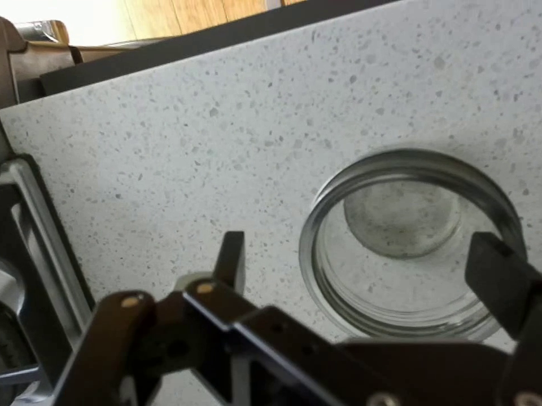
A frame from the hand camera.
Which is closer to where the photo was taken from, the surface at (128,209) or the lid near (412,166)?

the lid near (412,166)

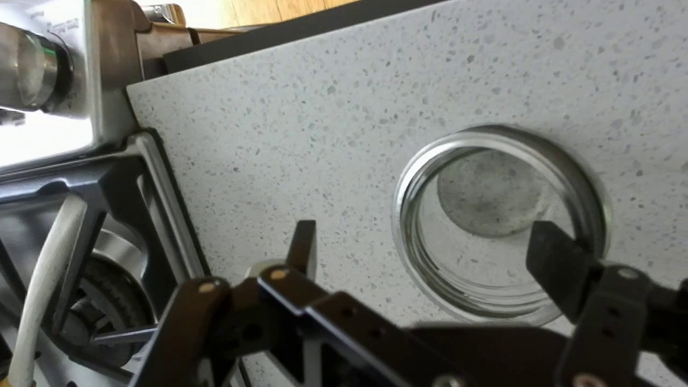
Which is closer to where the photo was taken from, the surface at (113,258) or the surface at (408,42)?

the surface at (408,42)

